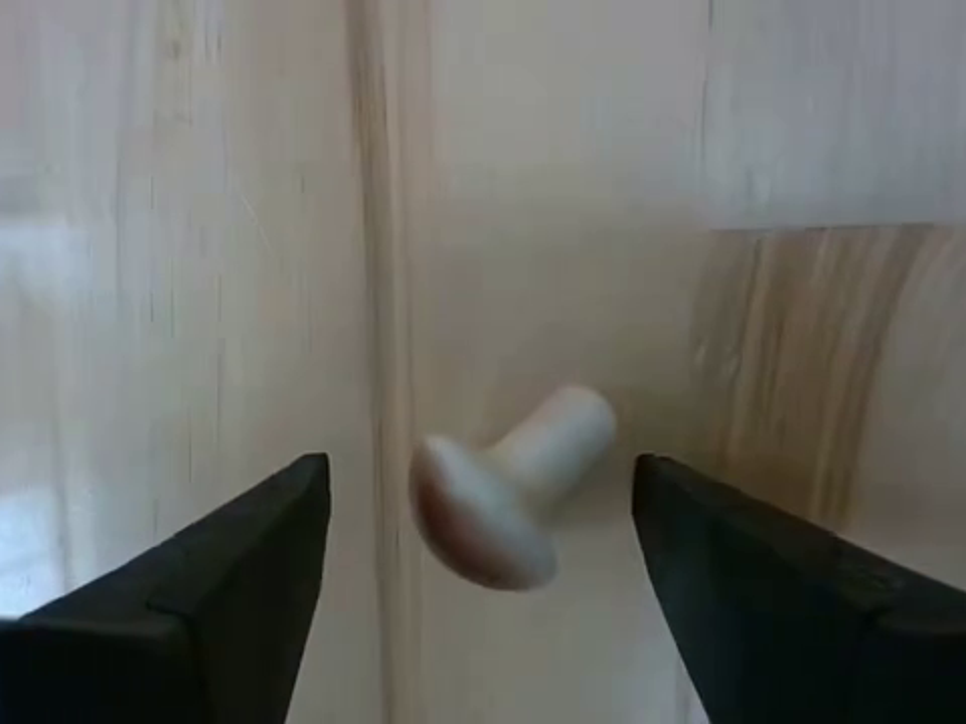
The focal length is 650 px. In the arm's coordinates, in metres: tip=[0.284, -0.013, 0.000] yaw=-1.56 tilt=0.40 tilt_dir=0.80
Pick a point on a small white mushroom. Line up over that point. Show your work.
Small white mushroom: at (494, 501)
Spot straight below the gripper: (484, 481)
Error right in the picture ≈ 0.004 m
Error up in the picture ≈ 0.000 m
Picture right, in the arm's axes = (cos(yaw), sin(yaw)) = (cos(-1.56), sin(-1.56)) = (0.011, -1.000)
Picture up, in the arm's axes = (-sin(yaw), cos(yaw)) = (1.000, 0.011)
Move = error right · picture right + error up · picture up = 0.004 · (0.011, -1.000) + 0.000 · (1.000, 0.011) = (0.000, -0.004) m
New position = tip + move = (0.284, -0.013) + (0.000, -0.004) = (0.284, -0.017) m
Distance to move = √(0.000² + (-0.004)²) = 0.004 m
Lined up to begin with (within 0.02 m)? 0.004 < 0.02, so yes
